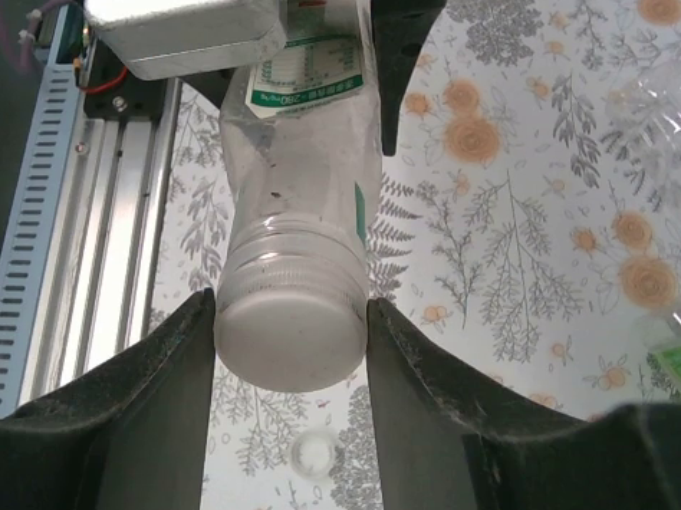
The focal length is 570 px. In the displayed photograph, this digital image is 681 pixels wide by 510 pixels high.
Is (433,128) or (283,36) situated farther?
(433,128)

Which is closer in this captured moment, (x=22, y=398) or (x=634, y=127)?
(x=22, y=398)

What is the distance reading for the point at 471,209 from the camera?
461 mm

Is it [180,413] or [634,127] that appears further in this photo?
[634,127]

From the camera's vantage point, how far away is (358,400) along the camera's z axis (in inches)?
16.33

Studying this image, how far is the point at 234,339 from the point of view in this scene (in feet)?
0.450

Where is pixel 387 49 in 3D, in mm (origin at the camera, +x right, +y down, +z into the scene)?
(17, -74, 202)

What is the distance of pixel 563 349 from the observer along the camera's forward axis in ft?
1.399

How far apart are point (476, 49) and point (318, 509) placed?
1.315 ft

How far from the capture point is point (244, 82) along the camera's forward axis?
20.2 cm

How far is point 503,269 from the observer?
445 millimetres

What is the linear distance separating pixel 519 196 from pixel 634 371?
0.501ft

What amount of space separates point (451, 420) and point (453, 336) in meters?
0.365

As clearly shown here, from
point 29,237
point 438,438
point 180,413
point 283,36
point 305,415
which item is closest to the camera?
point 438,438

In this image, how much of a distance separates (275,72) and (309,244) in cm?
8.7

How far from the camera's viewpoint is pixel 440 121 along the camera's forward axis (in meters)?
0.485

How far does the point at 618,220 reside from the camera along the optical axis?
18.00 inches

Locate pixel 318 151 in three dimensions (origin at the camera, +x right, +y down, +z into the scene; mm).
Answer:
(-7, -32, 174)

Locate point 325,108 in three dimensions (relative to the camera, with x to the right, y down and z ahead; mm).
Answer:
(-5, -49, 186)

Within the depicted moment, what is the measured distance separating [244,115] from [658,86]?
440mm

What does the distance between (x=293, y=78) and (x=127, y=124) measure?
0.345 m

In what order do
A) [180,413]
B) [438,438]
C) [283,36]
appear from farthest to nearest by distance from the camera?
[283,36]
[180,413]
[438,438]

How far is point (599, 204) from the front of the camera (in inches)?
18.17
